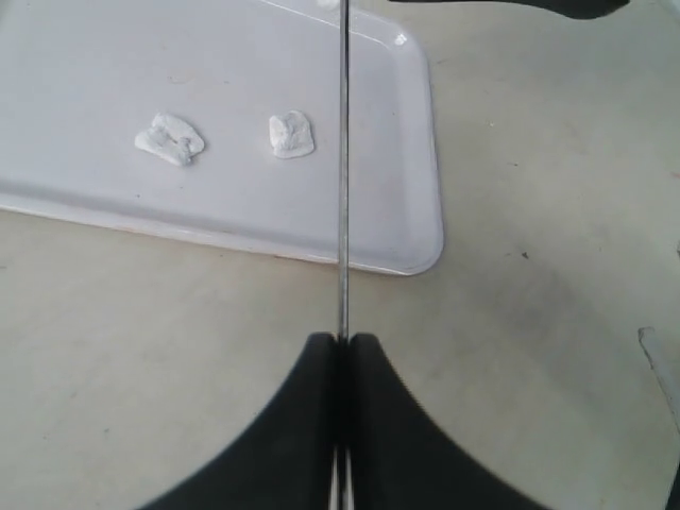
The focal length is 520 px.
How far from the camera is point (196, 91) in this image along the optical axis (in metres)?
0.284

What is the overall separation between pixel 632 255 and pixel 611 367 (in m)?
0.100

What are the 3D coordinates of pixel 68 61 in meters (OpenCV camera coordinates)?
(-0.133, -0.084, 0.261)

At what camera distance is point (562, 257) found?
35.6 centimetres

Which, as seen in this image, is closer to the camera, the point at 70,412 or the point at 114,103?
the point at 70,412

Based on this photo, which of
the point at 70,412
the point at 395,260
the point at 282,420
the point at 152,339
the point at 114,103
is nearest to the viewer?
the point at 282,420

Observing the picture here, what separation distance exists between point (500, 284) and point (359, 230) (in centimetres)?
9.9

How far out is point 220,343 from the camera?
0.773ft

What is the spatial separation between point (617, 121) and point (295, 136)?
0.319m

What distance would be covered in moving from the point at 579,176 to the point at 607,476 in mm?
212

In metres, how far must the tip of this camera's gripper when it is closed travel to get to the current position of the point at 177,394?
0.126

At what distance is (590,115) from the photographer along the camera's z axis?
446 mm

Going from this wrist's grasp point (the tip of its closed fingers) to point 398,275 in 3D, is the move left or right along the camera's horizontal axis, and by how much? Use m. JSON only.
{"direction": "right", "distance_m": 0.032}

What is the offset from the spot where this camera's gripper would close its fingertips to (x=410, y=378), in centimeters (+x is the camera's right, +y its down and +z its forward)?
(3.5, 4.3, 14.8)

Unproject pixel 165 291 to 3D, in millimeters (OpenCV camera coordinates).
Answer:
(-78, 27, 235)

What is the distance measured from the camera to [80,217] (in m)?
0.226

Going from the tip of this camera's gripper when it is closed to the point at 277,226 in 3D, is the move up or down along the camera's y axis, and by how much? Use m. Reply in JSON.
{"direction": "up", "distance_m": 0.034}

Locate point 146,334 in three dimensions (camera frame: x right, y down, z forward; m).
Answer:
(-0.082, 0.044, 0.224)

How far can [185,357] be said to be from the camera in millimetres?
227

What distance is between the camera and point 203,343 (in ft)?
0.763

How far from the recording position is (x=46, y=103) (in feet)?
0.811

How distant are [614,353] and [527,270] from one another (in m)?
0.077

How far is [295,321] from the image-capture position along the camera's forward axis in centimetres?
25.5

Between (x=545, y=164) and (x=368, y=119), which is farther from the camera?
(x=545, y=164)

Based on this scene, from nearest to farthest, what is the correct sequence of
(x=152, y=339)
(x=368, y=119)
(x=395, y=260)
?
(x=152, y=339) → (x=395, y=260) → (x=368, y=119)

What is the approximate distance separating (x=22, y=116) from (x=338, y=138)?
0.161 meters

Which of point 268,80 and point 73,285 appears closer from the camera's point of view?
point 73,285
